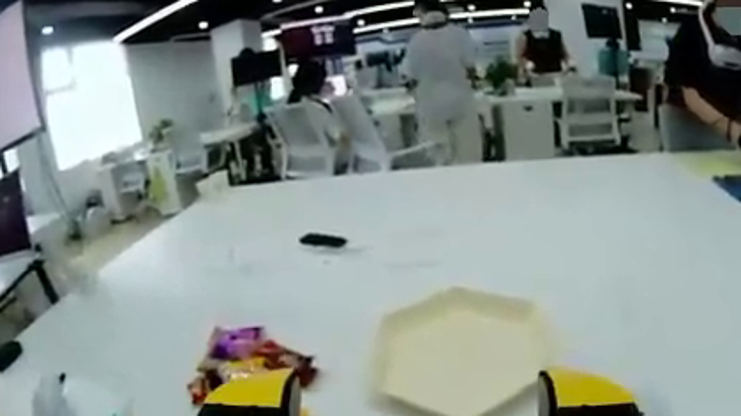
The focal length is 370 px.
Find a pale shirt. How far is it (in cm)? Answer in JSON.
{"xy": [438, 53], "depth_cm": 224.9}
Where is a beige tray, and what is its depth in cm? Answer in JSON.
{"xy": [457, 353], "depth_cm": 41.7}
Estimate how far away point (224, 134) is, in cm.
361.4
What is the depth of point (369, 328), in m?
0.49
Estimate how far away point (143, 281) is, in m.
0.67
